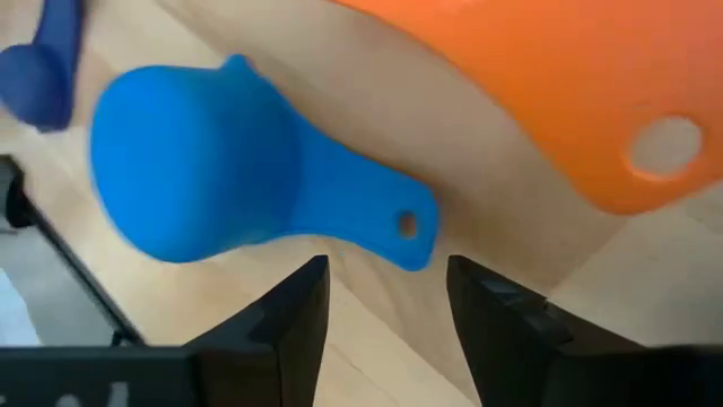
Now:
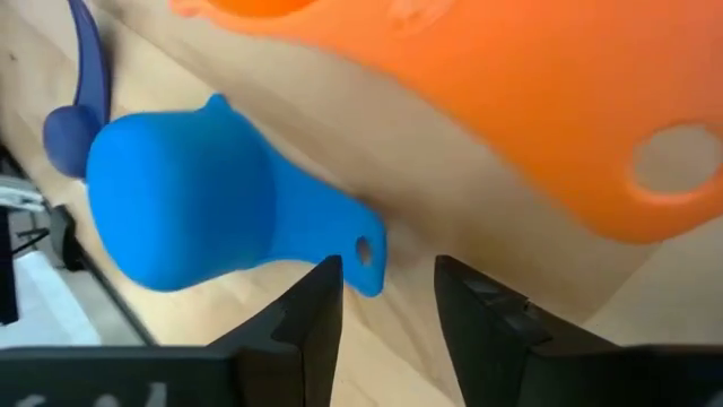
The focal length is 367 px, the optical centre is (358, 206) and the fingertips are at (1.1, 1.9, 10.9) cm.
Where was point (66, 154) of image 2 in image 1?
[23, 97]
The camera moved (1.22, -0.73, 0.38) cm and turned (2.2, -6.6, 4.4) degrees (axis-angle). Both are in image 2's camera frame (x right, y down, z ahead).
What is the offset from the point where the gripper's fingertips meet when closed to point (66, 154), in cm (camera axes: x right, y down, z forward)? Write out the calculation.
In image 1: (23, 97)
Lens distortion: small
Without the rotation = (23, 97) rotated by (-2.2, 6.6, -4.4) degrees = (90, 143)
Parallax in x = 90 - 66 = 24 px
Pixels from centre = 90 - 358 = -268 px
Depth = (focal length * move right - pixels from centre * move ahead) / parallax = (367 * 1.22 - (-268) * 0.38) / 24 = (447.74 - (-101.84)) / 24 = 549.58 / 24 = 22.9 cm
Right of the camera ≈ -18.5 cm
Down from the camera ≈ -3.3 cm
Offset = (right, down, depth) - fingertips = (-18.5, -3.3, 22.9) - (1.1, 1.9, 10.9) = (-19.6, -5.2, 12.0) cm
If I closed now, would that point be between the fingertips? no
